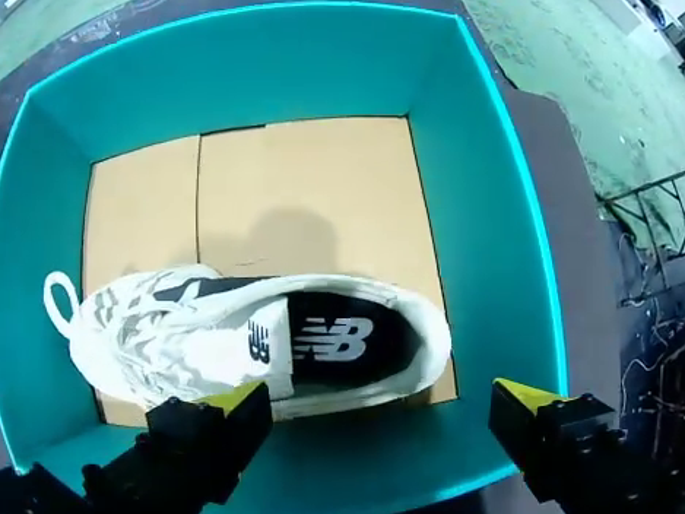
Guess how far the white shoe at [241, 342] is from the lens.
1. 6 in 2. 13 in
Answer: 1
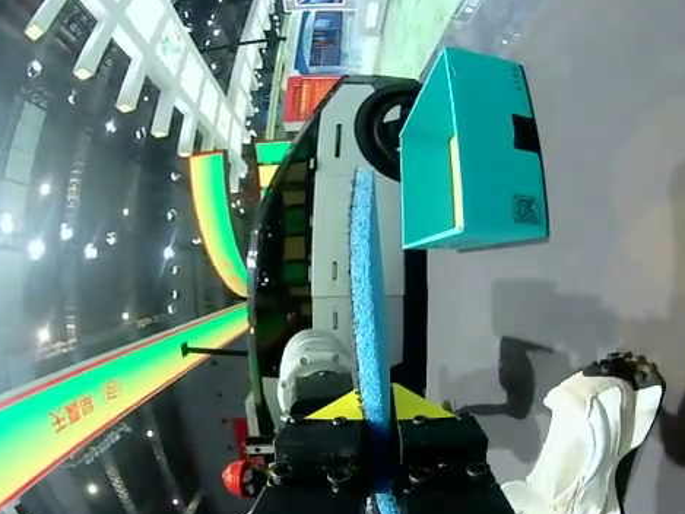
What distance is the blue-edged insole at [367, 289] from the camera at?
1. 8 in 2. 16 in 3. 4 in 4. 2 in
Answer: 3
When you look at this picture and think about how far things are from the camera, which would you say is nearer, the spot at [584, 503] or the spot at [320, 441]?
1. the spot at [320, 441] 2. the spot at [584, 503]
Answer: 1
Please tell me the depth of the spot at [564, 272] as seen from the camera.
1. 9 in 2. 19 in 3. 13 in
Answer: 3
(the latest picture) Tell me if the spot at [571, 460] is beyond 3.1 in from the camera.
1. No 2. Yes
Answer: 2
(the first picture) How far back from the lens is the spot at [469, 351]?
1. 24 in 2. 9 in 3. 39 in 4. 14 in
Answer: 2
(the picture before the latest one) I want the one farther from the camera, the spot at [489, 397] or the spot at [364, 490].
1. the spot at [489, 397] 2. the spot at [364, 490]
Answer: 1
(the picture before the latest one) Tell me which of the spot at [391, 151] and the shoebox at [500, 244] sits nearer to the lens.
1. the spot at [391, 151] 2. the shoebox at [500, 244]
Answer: 2
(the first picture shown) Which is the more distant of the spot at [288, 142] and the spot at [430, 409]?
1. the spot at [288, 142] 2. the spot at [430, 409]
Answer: 1
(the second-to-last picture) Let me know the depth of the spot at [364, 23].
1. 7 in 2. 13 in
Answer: 1
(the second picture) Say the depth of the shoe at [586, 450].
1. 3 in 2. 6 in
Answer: 2
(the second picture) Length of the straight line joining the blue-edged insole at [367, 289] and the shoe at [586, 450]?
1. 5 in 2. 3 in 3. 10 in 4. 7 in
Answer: 3
